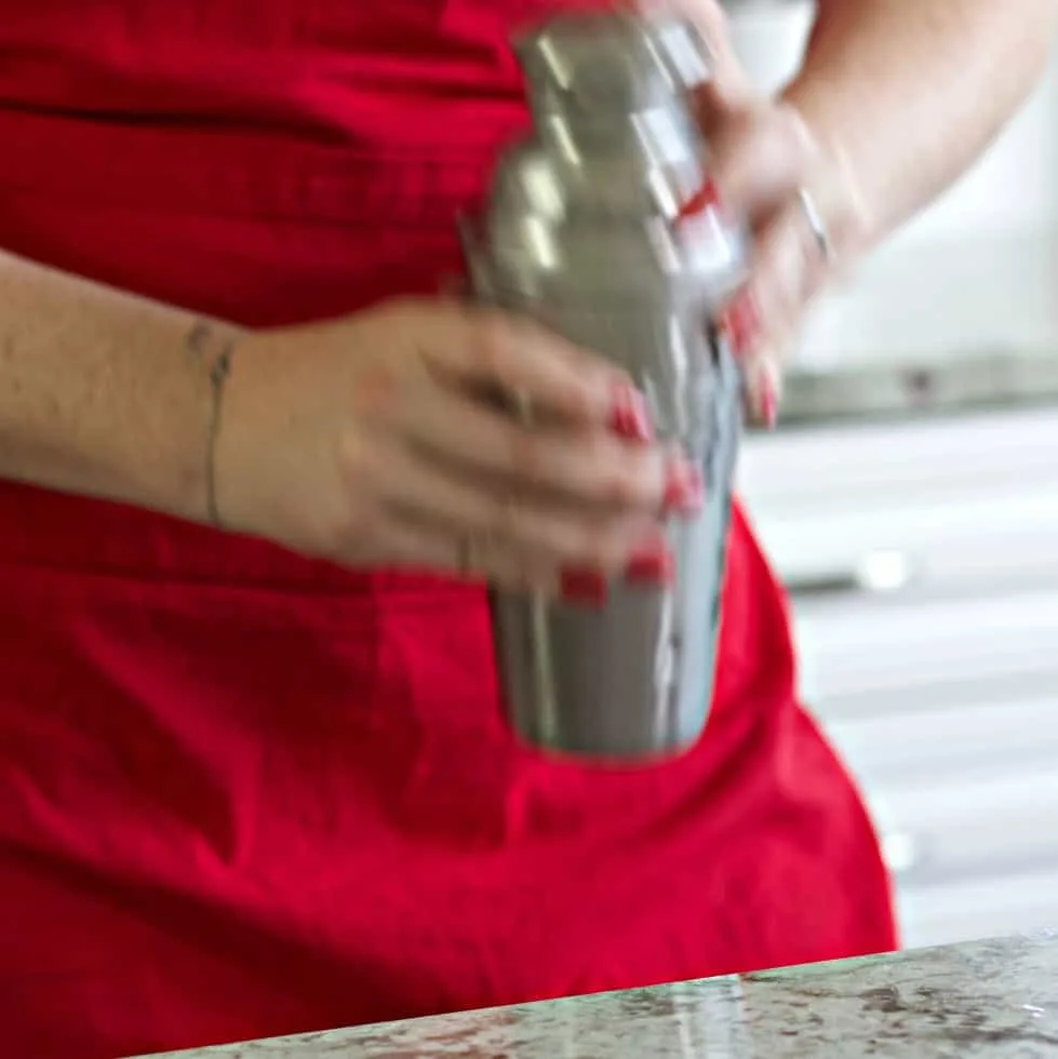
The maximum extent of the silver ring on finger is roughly 1 inch.
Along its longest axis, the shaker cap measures 2 inches.
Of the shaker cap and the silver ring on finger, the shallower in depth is the shaker cap.
